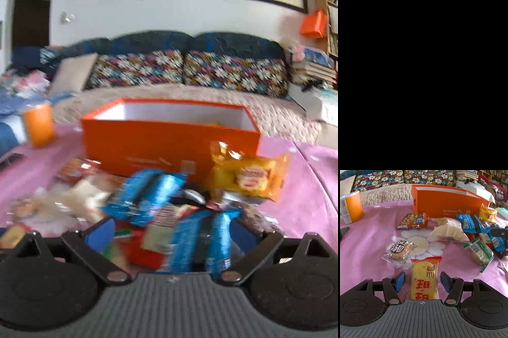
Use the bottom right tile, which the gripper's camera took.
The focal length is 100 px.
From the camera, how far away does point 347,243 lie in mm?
211

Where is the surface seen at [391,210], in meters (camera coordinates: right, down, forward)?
(-0.134, -0.181, 0.357)

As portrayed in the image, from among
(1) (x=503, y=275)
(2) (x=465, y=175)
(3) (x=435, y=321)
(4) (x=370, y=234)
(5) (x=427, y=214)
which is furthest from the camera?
(2) (x=465, y=175)

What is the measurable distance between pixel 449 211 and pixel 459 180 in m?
1.319

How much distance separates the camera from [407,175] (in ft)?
3.171

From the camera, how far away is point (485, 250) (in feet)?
0.612

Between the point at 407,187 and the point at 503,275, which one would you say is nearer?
the point at 503,275

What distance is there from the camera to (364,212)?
0.355 metres

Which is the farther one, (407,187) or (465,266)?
(407,187)

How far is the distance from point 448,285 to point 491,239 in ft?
0.674

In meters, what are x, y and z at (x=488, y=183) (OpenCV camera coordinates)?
(1.080, -1.151, 0.984)

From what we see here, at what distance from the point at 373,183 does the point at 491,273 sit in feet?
4.643

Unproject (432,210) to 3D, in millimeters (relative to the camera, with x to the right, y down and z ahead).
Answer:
(28, -132, 274)

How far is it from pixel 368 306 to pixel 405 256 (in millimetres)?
126

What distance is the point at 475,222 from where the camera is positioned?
22.0cm

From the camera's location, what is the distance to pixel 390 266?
0.176 m

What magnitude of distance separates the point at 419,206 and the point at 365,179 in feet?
4.216

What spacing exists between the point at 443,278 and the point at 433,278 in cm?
1.8

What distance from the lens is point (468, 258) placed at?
202mm

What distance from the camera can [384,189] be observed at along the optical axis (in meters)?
0.781

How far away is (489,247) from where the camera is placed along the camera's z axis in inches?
8.47

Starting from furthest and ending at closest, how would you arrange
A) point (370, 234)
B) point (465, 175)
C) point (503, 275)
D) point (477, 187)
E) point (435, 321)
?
point (465, 175) > point (477, 187) > point (370, 234) > point (503, 275) > point (435, 321)

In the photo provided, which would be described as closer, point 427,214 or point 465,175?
point 427,214
